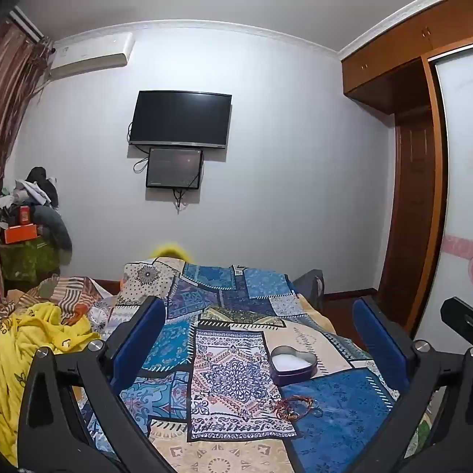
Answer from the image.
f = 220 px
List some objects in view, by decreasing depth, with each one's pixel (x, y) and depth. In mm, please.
- black flat-screen television: [168, 168], 1428 mm
- black flat-screen television: [172, 118], 1368 mm
- red beaded bracelet: [282, 408], 302 mm
- patchwork bedspread: [203, 393], 296 mm

